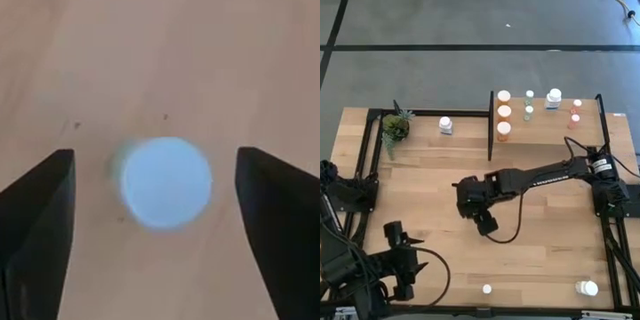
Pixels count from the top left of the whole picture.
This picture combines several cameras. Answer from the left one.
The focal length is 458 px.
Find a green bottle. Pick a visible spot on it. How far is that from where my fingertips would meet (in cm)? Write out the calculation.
Where the fingertips would meet: pixel (167, 173), depth ~ 10.9 cm
Green bottle: pixel (165, 182), depth ~ 13.3 cm
Ahead = object depth - fingertip depth = 13.3 - 10.9 = 2.4 cm
Right of the fingertips ~ 0.2 cm
Down from the fingertips ~ 0.7 cm
Total distance = sqrt(ahead**2 + right**2 + down**2) = sqrt(2.4**2 + 0.2**2 + 0.7**2) = 2.5 cm
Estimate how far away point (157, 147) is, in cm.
13.5
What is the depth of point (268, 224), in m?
0.094
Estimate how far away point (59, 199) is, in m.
0.085
